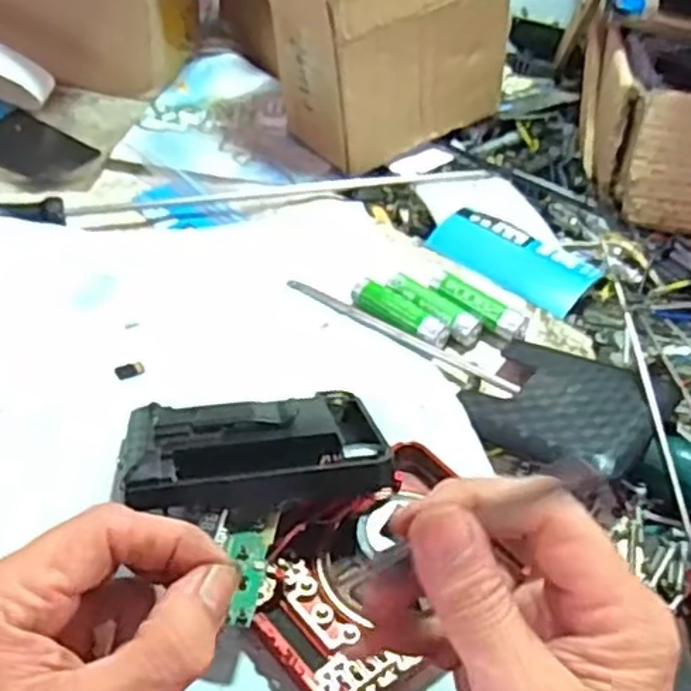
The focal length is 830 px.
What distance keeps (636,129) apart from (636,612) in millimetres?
383

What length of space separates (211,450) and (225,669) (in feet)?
0.299

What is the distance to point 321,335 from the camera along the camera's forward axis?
48.7 centimetres

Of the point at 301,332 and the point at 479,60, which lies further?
the point at 479,60

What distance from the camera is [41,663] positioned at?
0.236 metres

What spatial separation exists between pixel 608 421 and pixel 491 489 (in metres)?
0.184

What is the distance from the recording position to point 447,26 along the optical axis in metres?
0.570

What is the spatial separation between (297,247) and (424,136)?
0.149m

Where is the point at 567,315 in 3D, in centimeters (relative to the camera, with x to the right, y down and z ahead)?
(13.5, -1.8, 50.6)

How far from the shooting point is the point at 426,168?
62.9 centimetres

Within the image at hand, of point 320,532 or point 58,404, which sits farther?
point 58,404

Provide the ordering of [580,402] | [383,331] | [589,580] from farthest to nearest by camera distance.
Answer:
[383,331], [580,402], [589,580]

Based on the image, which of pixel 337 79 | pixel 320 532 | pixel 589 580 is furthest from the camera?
pixel 337 79

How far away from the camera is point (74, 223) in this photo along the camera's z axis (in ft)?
1.816

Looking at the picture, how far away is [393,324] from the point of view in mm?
486

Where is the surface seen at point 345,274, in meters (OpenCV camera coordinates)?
(0.000, -0.044, 0.524)

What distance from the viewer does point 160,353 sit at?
470 mm

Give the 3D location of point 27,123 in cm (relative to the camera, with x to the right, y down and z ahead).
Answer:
(-24.4, -17.0, 65.0)

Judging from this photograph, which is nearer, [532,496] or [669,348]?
[532,496]

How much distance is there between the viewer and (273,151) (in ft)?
2.062

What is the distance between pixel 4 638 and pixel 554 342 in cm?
34.5

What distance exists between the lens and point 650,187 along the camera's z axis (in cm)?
54.7

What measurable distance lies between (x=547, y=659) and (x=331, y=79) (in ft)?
1.387
